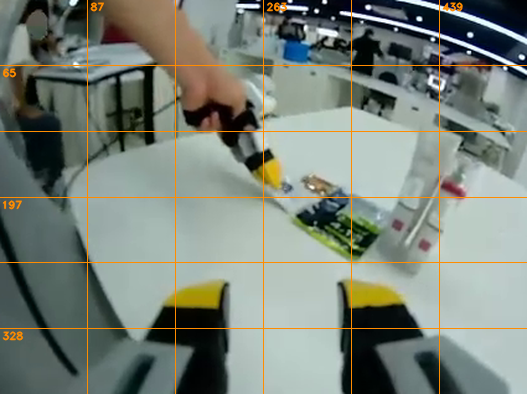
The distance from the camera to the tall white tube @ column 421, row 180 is 28 cm.
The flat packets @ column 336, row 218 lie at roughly 39 cm from the camera.
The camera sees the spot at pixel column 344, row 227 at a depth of 37 cm.
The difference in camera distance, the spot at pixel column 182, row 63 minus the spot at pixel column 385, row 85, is -241 cm.
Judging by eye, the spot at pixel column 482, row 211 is 46 cm from the camera.
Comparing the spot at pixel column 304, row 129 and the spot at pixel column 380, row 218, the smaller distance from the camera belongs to the spot at pixel column 380, row 218.
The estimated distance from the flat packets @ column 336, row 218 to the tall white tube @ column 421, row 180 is 15 cm.
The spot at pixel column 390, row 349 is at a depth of 6 cm.
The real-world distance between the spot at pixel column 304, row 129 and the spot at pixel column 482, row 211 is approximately 55 cm.
